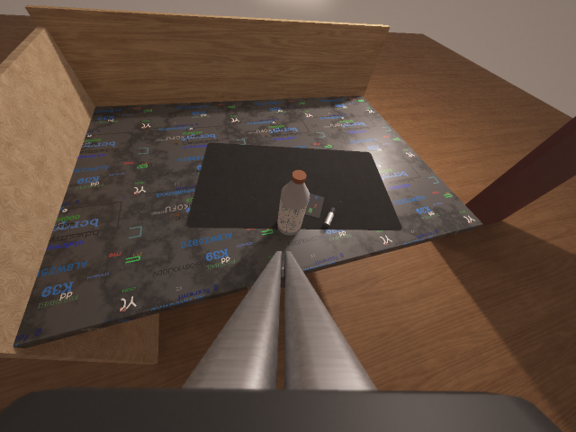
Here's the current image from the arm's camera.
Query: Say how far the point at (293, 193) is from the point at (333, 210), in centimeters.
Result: 20.8
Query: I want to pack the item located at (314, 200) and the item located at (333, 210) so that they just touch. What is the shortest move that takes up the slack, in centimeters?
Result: 1.9
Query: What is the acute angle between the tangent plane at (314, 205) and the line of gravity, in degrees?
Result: 90
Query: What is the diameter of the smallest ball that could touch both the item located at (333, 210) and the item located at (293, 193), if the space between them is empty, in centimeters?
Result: 6.4
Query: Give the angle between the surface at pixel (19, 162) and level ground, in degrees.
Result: 90
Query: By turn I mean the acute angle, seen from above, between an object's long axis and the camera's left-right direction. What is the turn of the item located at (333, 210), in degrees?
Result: 66
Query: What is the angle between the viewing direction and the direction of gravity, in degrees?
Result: 36
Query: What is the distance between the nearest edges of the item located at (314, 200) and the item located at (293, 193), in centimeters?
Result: 2.6
